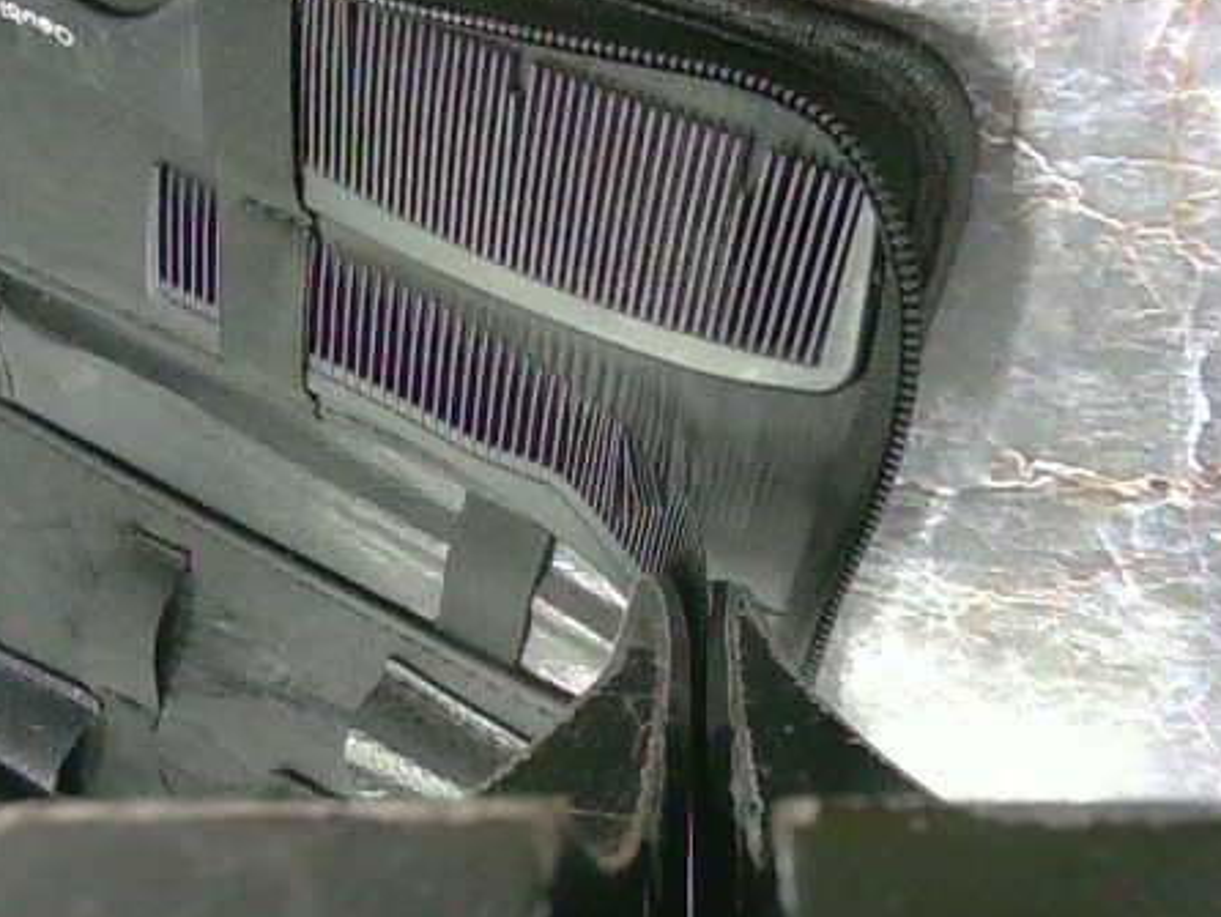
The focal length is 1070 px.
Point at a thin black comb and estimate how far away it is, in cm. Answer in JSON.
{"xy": [639, 209], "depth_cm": 14.6}
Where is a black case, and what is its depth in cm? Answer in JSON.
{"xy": [403, 269], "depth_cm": 16.7}
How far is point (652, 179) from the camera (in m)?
0.14
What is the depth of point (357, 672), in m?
0.20
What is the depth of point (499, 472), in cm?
17.8
